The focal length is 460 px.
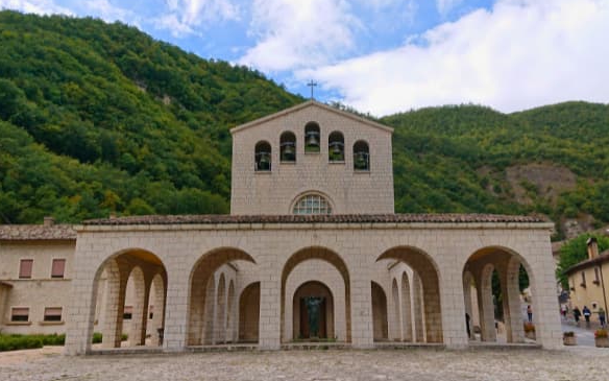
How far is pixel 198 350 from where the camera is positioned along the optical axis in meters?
14.6

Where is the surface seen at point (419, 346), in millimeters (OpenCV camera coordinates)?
(3705, 4993, 14804)

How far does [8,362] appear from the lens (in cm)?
1285

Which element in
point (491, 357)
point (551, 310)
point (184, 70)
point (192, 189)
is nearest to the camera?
point (491, 357)

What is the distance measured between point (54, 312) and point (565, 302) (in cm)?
5887

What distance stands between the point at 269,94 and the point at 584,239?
138 ft

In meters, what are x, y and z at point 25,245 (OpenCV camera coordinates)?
(-15.73, 3.12, 26.35)

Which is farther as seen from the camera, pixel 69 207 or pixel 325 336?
pixel 69 207

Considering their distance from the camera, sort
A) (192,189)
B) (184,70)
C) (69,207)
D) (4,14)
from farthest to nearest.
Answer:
(184,70)
(4,14)
(192,189)
(69,207)

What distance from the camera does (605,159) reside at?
7125 cm

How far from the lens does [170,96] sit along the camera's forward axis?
70211 mm

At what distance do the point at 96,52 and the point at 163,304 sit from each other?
5800cm

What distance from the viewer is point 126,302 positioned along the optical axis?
26.8 m

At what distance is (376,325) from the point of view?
24.7 meters

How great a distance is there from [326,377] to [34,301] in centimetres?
2323

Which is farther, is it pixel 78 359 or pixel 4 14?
pixel 4 14

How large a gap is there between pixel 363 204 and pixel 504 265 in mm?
7652

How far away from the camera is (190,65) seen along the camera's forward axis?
252 ft

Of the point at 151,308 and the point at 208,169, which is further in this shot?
the point at 208,169

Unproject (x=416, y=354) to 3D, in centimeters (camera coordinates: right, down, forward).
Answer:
(322, 469, 1320)

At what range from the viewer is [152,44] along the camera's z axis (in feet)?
253

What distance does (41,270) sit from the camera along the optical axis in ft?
85.8

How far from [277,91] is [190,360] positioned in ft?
188
